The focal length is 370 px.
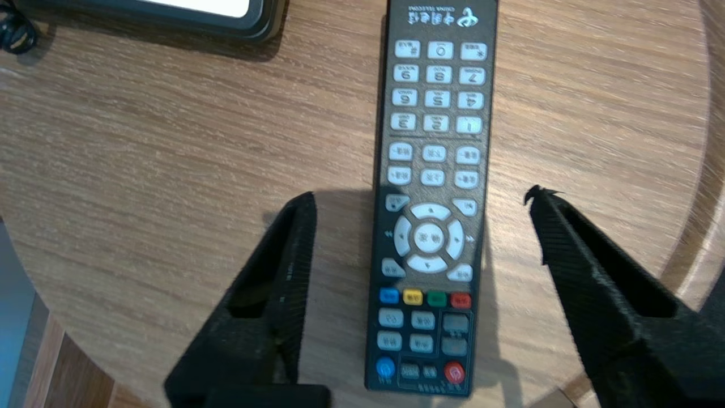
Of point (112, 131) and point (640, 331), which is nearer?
point (640, 331)

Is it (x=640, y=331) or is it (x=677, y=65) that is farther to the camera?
(x=677, y=65)

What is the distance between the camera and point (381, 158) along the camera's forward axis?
16.0 centimetres

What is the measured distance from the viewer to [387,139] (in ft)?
0.53

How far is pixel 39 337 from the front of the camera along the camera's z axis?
18.5cm

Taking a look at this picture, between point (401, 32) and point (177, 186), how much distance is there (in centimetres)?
12.9

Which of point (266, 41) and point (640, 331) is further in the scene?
point (266, 41)

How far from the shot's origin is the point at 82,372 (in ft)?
0.60

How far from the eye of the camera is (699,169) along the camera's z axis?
6.70 inches

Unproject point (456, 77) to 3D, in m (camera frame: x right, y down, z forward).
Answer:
(0.040, -0.055, 0.157)

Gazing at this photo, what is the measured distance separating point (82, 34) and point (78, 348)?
0.522ft

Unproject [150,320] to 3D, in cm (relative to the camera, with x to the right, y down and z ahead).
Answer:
(-10.5, 5.6, 18.3)

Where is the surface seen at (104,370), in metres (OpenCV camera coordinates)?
(-0.128, 0.081, 0.183)

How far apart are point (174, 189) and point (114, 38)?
8.4 cm

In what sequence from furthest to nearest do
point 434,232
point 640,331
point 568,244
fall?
point 434,232 > point 568,244 > point 640,331

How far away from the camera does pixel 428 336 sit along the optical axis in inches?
6.18

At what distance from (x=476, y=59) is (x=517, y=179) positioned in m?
0.06

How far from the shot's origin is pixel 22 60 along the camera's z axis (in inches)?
7.50

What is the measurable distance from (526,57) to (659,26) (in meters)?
0.06

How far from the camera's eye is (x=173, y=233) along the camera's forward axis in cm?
18.3

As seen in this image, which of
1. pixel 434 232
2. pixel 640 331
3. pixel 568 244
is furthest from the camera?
pixel 434 232

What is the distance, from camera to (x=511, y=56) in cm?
17.7

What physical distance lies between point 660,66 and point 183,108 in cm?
23.2
